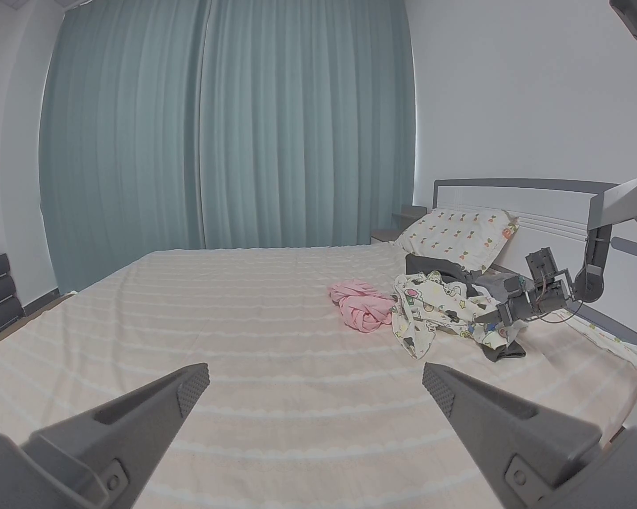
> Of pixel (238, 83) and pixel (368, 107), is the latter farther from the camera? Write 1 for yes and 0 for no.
1
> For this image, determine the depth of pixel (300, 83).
1.41 m
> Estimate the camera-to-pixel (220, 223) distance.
1.58 m
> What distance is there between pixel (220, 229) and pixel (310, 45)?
1.57 m
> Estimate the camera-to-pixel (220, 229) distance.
1.59 m
